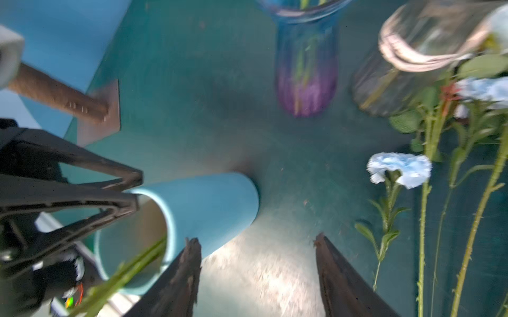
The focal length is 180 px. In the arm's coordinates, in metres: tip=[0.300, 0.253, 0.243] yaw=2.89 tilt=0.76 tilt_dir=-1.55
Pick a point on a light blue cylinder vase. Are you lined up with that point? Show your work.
Light blue cylinder vase: pixel (209, 207)
Where the gripper would land if lowered vertically: (287, 217)
Error right in the image ≈ -0.063 m
Error up in the image ≈ 0.019 m
Image right, in the arm's axes = (cos(yaw), sin(yaw)) = (cos(2.89), sin(2.89)) = (-0.969, 0.249)
Image up, in the arm's axes = (-sin(yaw), cos(yaw)) = (-0.249, -0.969)
Move = error right × image right + error up × image up = -0.063 × (-0.969, 0.249) + 0.019 × (-0.249, -0.969) = (0.056, -0.034) m
New position = tip + move = (0.300, 0.253) + (0.056, -0.034) = (0.356, 0.219) m
Length of the move = √(0.056² + (-0.034)²) = 0.066 m
Lined up (within 0.02 m)? 0.066 ≥ 0.02, so no
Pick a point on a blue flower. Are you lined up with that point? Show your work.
Blue flower: pixel (413, 165)
Where the gripper would land if lowered vertically: (287, 217)
Error right in the image ≈ 0.177 m
Error up in the image ≈ 0.069 m
Image right, in the arm's axes = (cos(yaw), sin(yaw)) = (cos(2.89), sin(2.89)) = (-0.969, 0.249)
Image up, in the arm's axes = (-sin(yaw), cos(yaw)) = (-0.249, -0.969)
Move = error right × image right + error up × image up = 0.177 × (-0.969, 0.249) + 0.069 × (-0.249, -0.969) = (-0.189, -0.023) m
New position = tip + move = (0.300, 0.253) + (-0.189, -0.023) = (0.111, 0.230) m
Length of the move = √((-0.189)² + (-0.023)²) = 0.190 m
Lined up (within 0.02 m)? 0.190 ≥ 0.02, so no
